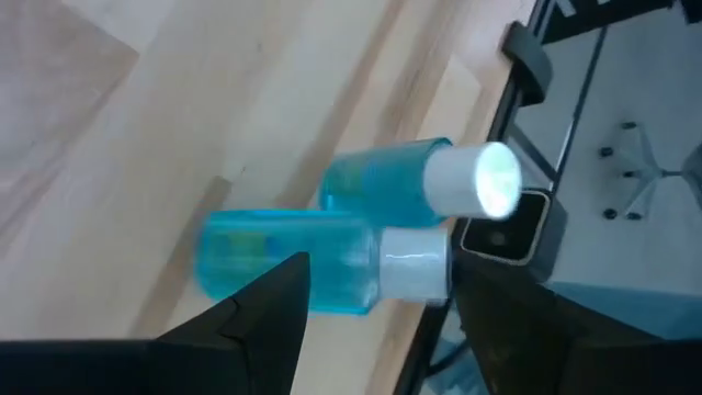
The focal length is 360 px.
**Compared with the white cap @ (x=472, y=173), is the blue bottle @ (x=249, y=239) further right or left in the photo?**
left

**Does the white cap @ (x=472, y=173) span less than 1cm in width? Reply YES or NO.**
NO

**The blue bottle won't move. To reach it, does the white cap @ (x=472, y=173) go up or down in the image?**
down

